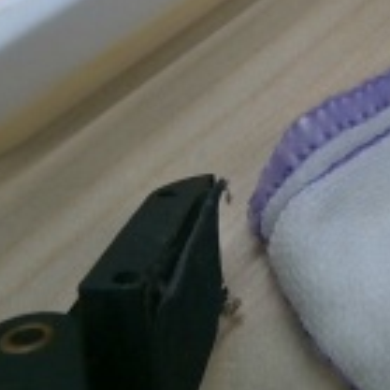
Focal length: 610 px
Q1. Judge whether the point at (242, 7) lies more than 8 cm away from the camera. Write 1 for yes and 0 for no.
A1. 1

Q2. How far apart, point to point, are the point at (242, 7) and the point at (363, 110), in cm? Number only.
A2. 4.8

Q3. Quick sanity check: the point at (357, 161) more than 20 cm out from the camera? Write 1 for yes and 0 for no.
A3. 0

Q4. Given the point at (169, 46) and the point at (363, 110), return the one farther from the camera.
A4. point at (169, 46)

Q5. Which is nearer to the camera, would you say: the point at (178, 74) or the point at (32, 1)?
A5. point at (32, 1)

